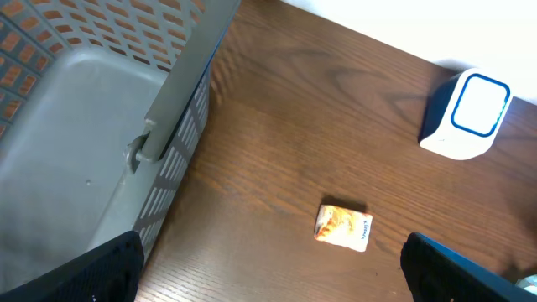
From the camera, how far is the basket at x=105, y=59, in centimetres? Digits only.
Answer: 40.8
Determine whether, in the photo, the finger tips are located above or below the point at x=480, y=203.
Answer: below
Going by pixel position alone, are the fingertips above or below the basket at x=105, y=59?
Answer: below
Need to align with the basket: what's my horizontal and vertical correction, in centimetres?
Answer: left: 25.0, up: 1.8
